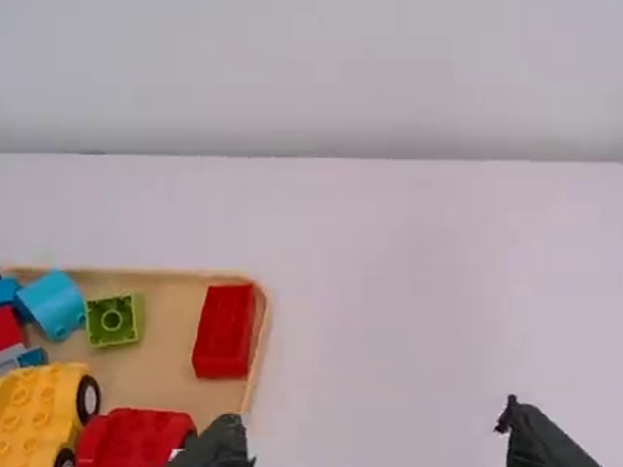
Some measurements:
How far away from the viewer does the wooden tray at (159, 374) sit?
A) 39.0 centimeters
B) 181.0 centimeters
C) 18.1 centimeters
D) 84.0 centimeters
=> A
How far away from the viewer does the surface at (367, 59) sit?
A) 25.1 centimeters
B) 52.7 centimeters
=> B
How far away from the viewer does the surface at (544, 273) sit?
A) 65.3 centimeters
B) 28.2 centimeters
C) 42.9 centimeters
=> C
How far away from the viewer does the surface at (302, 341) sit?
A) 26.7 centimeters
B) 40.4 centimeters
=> B
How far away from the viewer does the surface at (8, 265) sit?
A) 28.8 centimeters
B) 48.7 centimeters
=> B
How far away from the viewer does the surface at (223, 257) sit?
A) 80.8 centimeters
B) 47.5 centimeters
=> B
